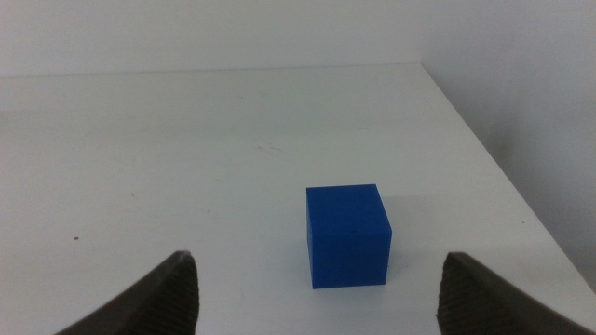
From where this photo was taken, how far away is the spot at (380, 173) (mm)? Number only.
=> 401
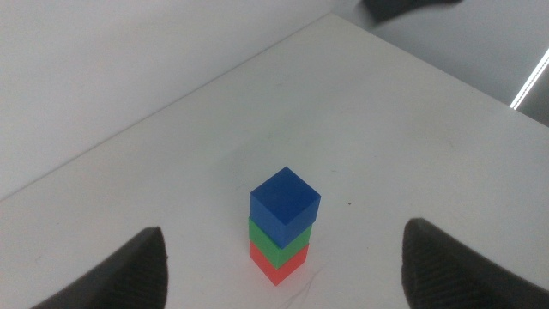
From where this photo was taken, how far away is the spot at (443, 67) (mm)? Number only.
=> 879
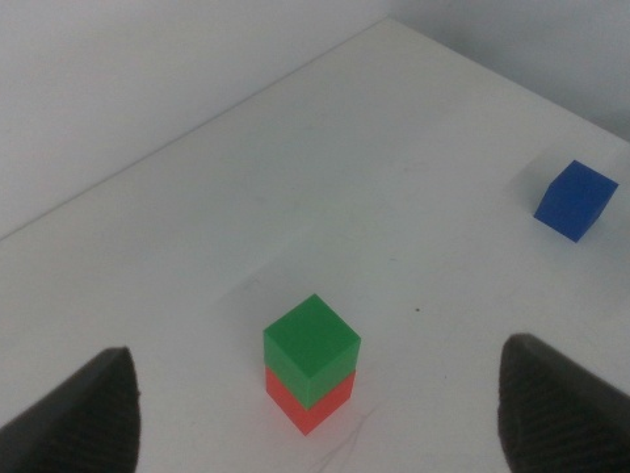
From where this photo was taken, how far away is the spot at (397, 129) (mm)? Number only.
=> 770
